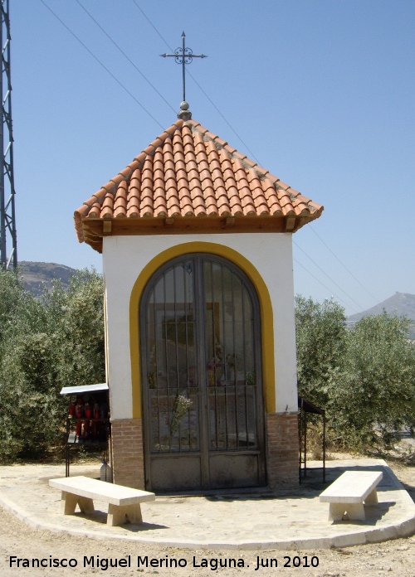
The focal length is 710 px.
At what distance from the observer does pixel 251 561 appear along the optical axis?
614cm

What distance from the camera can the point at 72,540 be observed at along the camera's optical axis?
22.0 ft

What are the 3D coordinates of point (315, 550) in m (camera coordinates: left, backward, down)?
(-0.98, -6.40, 2.38)

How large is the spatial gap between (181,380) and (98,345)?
20.8ft

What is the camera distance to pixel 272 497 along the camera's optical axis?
866 cm

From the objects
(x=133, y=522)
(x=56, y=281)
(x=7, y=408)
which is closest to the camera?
(x=133, y=522)

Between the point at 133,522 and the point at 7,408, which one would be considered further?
the point at 7,408

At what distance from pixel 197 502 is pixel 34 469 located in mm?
4379

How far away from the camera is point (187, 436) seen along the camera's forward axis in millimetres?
9180

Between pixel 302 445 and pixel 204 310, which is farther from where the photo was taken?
pixel 302 445

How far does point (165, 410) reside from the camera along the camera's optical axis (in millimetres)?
9156

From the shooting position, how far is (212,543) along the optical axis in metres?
6.41

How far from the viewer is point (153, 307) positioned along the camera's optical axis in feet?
30.3

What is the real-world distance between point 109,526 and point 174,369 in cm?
255

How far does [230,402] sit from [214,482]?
106 centimetres

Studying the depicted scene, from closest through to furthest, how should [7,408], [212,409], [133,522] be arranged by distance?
[133,522] → [212,409] → [7,408]

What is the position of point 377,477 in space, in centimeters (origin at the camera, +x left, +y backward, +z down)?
(-192, -800, 214)

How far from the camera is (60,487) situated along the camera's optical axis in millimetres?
7715

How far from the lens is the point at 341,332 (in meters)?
17.3

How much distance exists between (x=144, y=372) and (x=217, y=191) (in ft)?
8.50

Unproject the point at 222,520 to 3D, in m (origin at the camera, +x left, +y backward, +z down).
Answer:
(-0.16, -7.44, 2.45)

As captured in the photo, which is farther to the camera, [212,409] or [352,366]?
[352,366]

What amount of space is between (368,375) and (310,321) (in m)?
3.53
